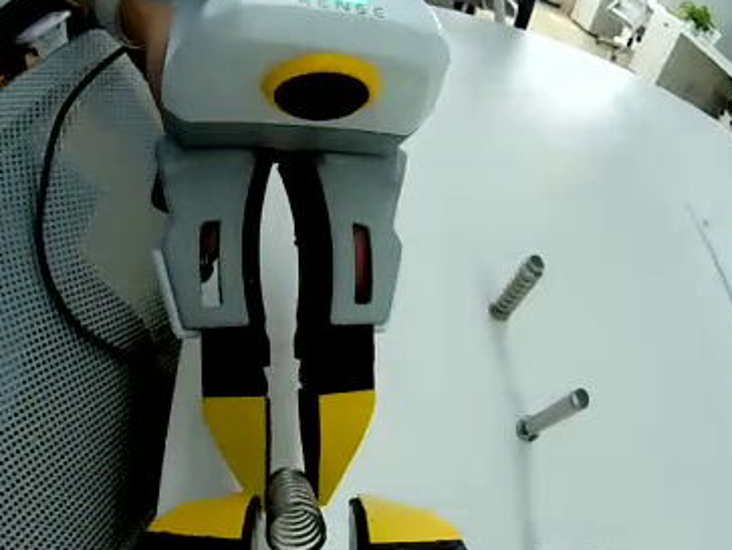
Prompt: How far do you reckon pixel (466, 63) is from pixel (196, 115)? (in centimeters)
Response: 53.5cm

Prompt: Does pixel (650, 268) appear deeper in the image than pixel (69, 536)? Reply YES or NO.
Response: YES

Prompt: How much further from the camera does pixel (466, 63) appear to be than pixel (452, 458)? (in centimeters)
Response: 30.5cm

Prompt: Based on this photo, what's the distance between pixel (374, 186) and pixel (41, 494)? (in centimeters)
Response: 21.6cm

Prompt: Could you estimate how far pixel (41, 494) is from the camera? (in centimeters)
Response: 14.8cm

